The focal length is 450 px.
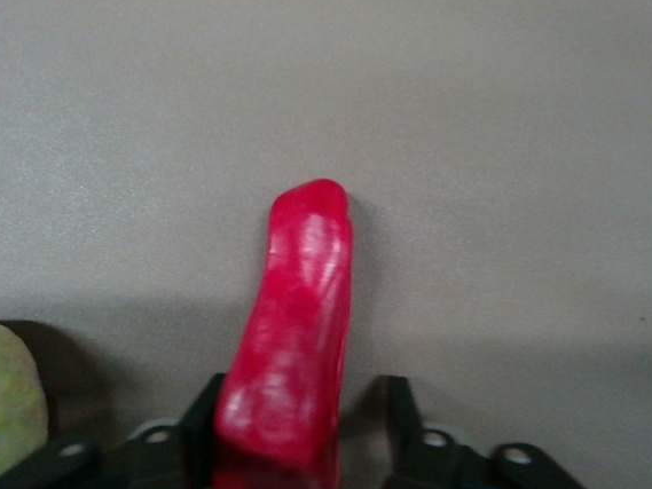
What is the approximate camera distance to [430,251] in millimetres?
157

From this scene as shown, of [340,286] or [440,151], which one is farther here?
[440,151]

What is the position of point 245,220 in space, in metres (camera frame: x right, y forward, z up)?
(-0.028, 0.157, 0.008)

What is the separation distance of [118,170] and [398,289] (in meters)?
0.107

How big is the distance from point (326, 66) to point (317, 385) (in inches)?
4.37

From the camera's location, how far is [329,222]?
13.3 centimetres

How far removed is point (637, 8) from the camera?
16.6 cm

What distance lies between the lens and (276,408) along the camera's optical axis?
12.2cm

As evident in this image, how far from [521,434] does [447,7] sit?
0.158 metres

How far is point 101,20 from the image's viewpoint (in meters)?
0.164

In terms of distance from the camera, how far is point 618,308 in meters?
0.156

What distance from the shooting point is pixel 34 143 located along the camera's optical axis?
0.160 m

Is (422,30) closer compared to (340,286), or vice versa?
(340,286)

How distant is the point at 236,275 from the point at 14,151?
9.1 cm

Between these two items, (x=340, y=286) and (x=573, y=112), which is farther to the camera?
(x=573, y=112)

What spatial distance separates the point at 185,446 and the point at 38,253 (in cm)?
9.1

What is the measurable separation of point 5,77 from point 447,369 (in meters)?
0.189

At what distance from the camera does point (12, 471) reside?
3.97 inches

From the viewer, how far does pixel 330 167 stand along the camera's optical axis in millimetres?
159

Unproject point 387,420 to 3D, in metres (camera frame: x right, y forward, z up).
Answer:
(0.021, 0.150, -0.060)

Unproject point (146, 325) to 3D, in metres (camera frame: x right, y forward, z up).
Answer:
(-0.062, 0.154, -0.028)
